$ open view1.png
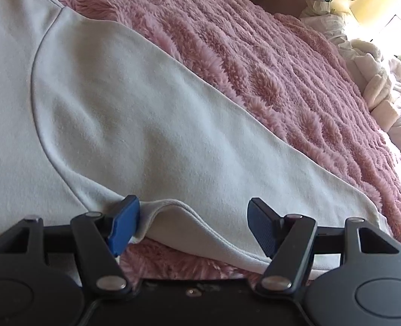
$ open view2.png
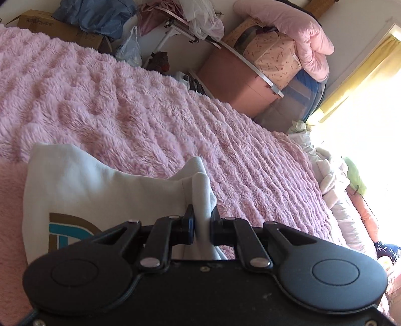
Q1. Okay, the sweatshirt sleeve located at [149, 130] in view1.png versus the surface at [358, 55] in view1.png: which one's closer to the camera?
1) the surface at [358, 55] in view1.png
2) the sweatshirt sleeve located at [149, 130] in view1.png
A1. 2

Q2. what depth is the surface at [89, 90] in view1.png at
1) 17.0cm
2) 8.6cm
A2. 1

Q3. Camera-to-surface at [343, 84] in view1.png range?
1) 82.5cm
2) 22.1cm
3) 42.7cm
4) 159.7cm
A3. 1

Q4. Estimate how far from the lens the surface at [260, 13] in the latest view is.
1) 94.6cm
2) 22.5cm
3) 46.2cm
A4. 1

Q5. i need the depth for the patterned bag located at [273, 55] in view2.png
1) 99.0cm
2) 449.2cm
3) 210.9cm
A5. 1

